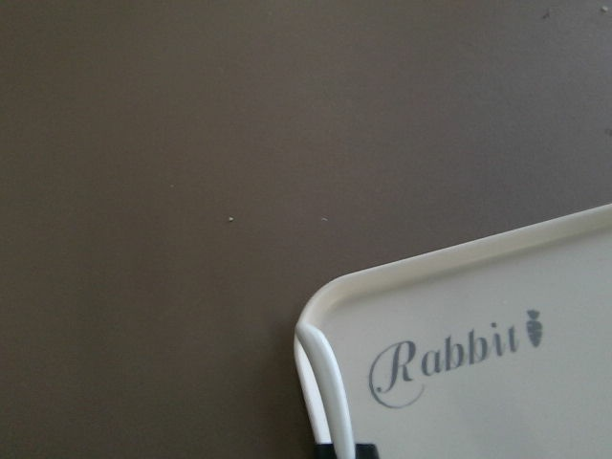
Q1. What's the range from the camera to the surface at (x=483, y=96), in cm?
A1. 26.7 centimeters

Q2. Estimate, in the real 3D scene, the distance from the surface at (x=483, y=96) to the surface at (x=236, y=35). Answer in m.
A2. 0.168 meters

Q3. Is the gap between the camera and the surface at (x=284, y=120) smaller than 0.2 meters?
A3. no

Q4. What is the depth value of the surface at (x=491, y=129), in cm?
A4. 25.7 centimeters

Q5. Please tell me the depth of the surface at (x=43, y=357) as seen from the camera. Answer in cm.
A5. 22.7 centimeters

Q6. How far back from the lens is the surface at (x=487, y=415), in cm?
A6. 19.6 centimeters

